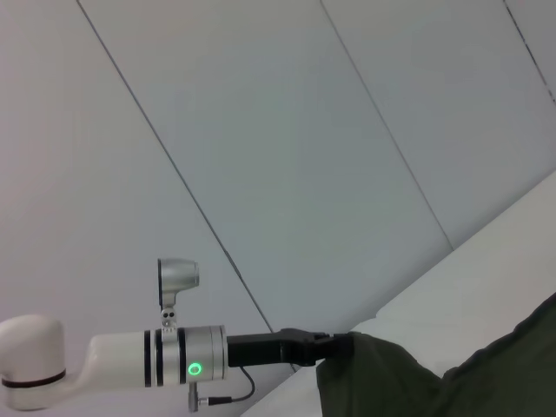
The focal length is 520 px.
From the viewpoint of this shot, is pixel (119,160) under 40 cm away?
Nope.
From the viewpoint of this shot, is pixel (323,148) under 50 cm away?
Nope.
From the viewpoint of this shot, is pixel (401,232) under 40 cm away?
Nope.
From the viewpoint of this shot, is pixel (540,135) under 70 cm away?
Nope.
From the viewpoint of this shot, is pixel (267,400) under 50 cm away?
Nope.
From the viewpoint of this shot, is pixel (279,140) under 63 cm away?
Nope.
